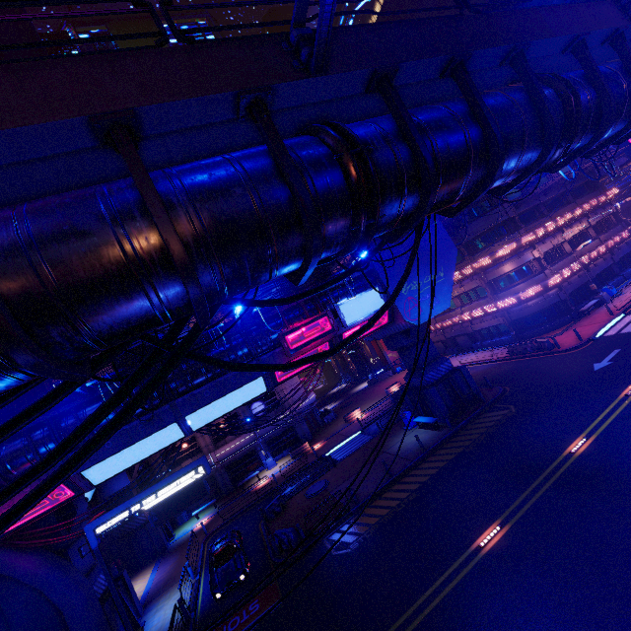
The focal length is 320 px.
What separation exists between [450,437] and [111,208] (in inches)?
910

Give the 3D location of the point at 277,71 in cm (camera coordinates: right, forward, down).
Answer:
(-45, 370, -286)

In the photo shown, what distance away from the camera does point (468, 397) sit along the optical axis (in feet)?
79.3

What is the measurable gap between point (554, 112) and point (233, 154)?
218 inches

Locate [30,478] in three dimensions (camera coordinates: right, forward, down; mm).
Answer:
(-3576, 3953, 2045)

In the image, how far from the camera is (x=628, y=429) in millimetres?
13672

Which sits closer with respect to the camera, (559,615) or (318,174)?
(318,174)

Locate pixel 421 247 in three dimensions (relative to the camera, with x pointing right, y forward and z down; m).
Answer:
(7.86, 23.41, -5.01)

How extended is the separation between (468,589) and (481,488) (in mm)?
5205

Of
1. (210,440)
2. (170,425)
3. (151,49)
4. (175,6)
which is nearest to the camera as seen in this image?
(151,49)

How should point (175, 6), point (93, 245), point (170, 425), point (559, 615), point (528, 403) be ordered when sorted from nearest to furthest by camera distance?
point (93, 245) < point (175, 6) < point (559, 615) < point (170, 425) < point (528, 403)

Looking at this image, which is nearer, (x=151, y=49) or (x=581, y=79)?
(x=151, y=49)

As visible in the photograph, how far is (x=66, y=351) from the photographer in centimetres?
322

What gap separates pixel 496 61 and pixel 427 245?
18.9m

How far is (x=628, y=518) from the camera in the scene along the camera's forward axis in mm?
10055

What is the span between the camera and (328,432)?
37.1m

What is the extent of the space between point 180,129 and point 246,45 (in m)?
1.24

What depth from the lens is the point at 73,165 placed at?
3.42 metres

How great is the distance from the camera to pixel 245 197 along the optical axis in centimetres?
353

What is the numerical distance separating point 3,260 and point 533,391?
26.1 metres

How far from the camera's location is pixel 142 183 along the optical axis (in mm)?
3072

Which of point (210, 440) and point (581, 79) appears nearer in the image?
point (581, 79)

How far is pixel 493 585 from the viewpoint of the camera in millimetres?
10219
